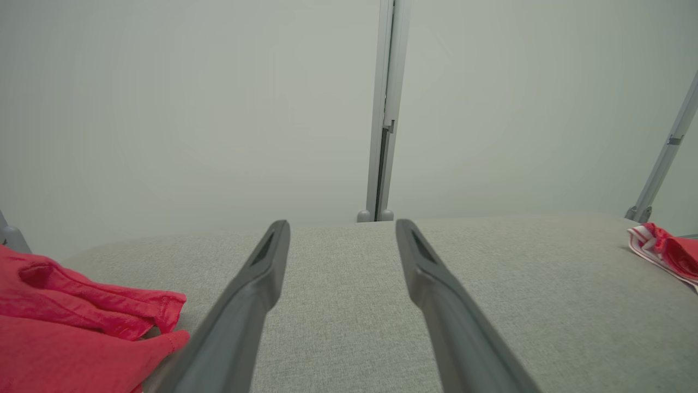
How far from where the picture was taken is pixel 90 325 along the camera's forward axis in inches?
7.05

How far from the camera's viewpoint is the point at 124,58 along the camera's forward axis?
1.825 feet

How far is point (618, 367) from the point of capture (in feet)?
0.726

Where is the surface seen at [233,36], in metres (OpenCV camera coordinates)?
(-0.254, -0.376, 0.578)

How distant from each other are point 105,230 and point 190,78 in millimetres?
479

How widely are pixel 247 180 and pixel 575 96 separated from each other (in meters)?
0.964

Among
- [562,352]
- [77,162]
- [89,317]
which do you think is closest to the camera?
[89,317]

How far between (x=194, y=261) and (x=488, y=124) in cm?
78.5

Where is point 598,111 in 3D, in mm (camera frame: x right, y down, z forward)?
(758, -296, 785)

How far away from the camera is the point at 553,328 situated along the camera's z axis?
0.257m

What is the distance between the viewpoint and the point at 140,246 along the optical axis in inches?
15.66

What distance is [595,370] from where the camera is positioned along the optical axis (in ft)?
0.716

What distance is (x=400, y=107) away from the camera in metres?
0.703

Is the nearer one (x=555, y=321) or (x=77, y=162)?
(x=555, y=321)

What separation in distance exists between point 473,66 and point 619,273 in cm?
56.7

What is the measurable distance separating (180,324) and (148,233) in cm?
62.4

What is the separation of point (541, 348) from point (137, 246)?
0.525 meters

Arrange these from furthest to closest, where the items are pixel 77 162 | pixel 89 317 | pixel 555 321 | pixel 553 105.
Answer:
pixel 553 105
pixel 77 162
pixel 555 321
pixel 89 317

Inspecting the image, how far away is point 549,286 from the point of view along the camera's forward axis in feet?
1.025

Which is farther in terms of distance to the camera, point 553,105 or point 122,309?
point 553,105

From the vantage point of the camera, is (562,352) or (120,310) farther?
(562,352)

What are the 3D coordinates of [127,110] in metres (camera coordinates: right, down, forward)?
(-0.509, -0.225, 0.599)

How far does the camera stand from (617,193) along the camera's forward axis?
0.936 metres
